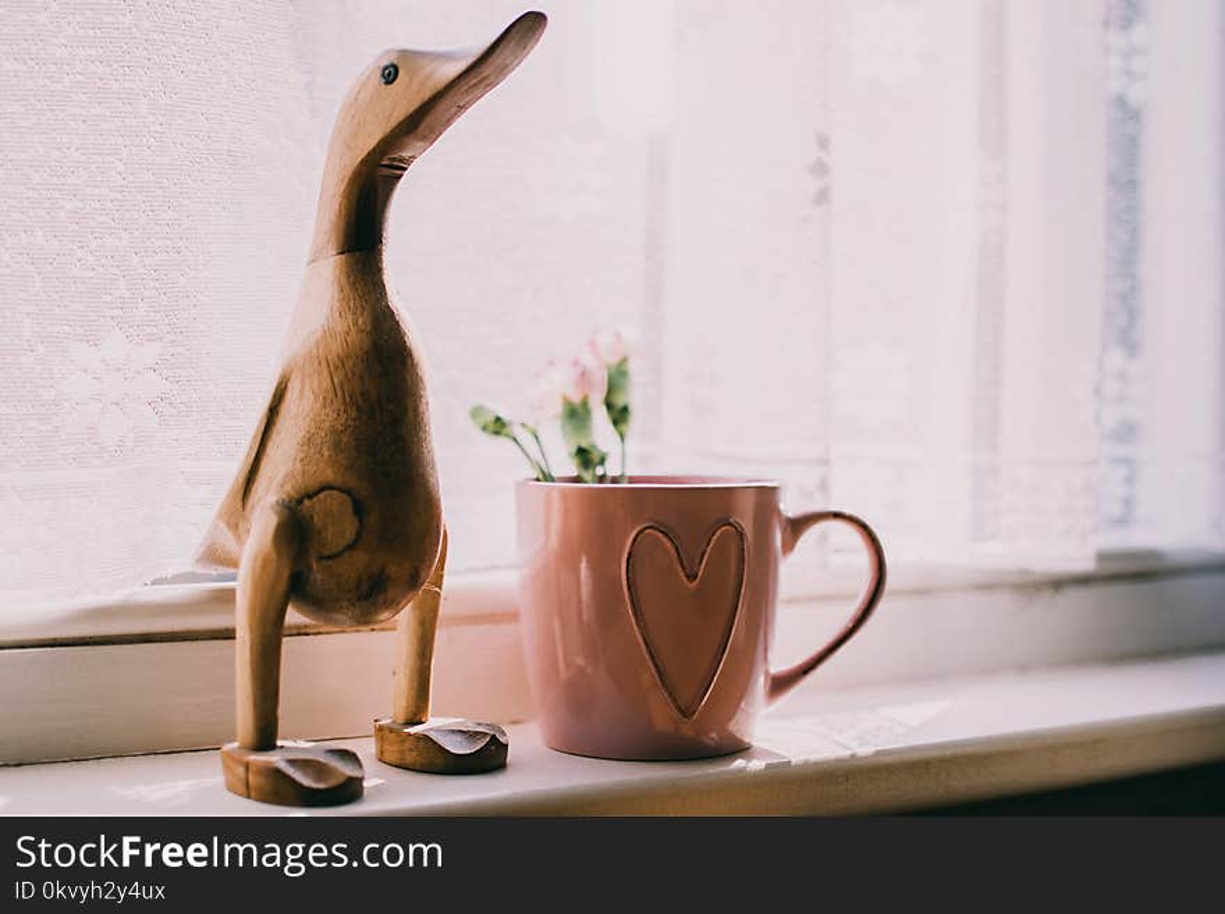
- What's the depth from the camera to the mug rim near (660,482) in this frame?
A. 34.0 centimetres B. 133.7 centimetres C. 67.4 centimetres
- C
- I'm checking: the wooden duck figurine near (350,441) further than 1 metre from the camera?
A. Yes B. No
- B
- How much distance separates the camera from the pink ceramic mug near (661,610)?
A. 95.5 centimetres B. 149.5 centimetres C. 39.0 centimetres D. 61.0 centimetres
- D
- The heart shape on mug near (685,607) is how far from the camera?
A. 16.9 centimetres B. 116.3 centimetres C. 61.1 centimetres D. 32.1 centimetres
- C
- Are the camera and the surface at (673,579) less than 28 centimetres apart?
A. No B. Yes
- A
